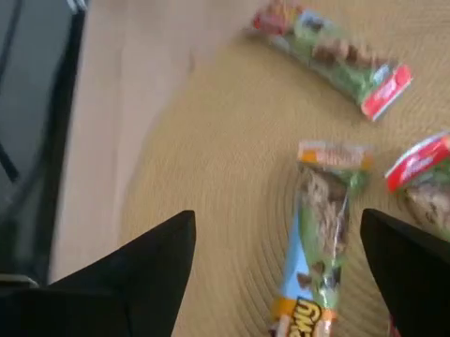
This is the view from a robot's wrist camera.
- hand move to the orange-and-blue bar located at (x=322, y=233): right 1 inch; down 1 inch; forward 2 inches
